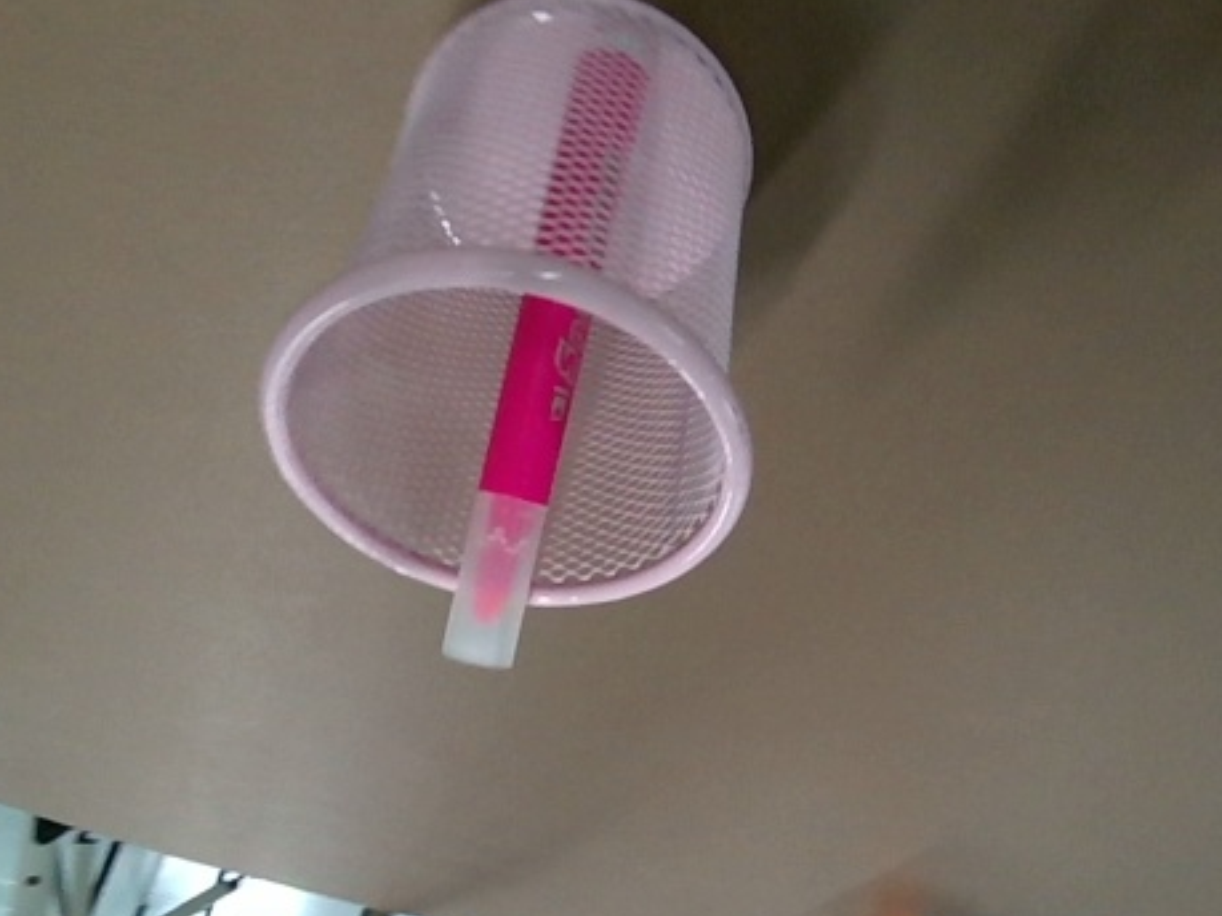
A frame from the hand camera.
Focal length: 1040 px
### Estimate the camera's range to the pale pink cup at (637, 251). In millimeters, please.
164mm, roughly.

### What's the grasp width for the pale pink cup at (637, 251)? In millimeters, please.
I'd put it at 75mm.

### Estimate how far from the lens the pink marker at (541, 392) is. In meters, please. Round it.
The camera is 0.21m from the pink marker at (541, 392).

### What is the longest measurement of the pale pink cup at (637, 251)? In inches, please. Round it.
I'd put the pale pink cup at (637, 251) at 5in.

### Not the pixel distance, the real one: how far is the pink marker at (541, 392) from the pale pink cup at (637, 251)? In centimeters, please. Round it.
approx 5cm

